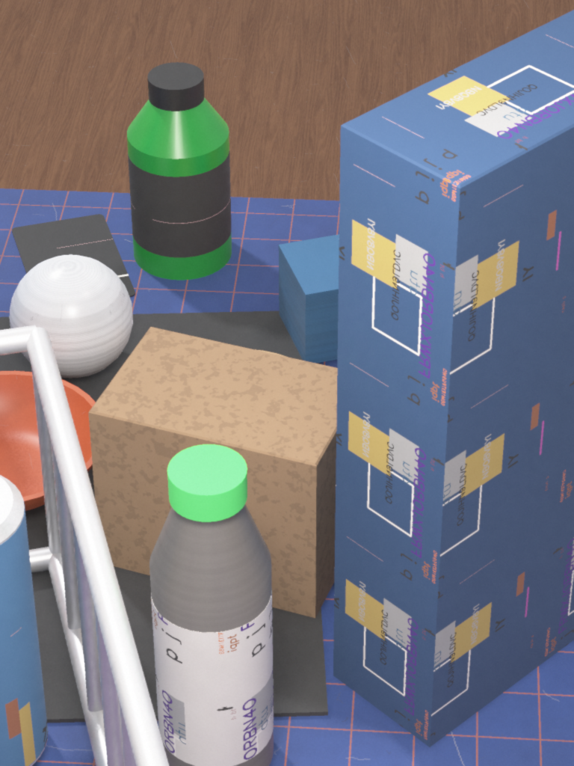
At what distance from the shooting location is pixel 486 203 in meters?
0.736

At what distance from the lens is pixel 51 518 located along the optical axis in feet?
3.131

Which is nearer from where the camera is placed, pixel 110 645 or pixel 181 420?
pixel 110 645

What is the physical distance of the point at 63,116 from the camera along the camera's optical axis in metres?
2.975

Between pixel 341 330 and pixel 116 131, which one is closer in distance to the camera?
pixel 341 330

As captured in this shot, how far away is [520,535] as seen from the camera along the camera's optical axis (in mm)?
862

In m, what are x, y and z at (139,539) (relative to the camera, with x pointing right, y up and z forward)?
(-0.067, -0.072, 0.961)

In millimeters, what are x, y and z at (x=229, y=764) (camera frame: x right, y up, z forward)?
(-24, -156, 859)

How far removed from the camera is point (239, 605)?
808 millimetres

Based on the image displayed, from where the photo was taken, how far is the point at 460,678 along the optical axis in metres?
0.881

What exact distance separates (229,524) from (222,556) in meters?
0.013

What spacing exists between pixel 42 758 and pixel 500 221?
313mm

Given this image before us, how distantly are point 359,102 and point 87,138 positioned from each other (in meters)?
0.393

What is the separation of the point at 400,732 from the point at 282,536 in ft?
0.328

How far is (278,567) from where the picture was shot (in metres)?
0.939

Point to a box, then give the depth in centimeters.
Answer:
(236, 414), 92.2 centimeters

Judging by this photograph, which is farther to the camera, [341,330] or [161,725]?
[161,725]

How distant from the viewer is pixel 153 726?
712 mm
